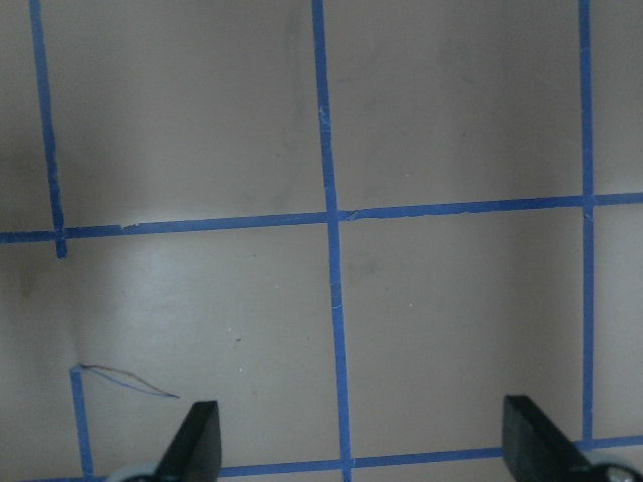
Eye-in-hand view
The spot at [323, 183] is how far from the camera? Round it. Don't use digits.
forty-two centimetres
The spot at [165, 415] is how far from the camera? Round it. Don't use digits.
forty-four centimetres
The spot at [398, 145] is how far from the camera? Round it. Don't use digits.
forty-two centimetres
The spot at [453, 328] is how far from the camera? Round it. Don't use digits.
forty-four centimetres
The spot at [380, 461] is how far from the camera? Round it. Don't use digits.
forty-five centimetres
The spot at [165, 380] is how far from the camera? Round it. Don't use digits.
forty-four centimetres
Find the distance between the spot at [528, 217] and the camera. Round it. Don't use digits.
forty-three centimetres
